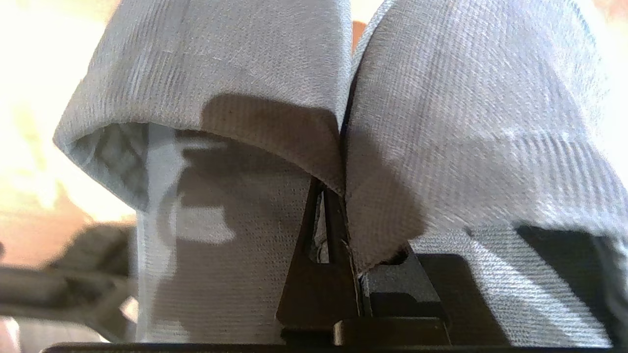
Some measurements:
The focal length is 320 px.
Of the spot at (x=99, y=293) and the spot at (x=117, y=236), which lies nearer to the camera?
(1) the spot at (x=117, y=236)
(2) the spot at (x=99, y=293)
2
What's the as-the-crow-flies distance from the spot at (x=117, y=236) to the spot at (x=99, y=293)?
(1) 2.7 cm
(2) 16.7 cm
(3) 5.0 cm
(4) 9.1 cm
2
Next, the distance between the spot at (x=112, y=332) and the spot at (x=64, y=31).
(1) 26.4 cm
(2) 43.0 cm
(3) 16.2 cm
2
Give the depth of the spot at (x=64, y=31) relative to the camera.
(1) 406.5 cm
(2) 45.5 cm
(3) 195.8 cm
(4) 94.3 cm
2
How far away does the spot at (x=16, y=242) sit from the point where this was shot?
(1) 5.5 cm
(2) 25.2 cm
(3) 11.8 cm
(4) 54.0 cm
4
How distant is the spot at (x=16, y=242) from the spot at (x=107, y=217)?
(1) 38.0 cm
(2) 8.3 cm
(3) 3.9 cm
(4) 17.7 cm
4
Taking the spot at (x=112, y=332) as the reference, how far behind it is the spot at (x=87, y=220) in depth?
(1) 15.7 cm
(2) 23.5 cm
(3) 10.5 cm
2
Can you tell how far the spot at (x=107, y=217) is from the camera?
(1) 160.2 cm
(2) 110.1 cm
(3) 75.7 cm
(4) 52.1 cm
4
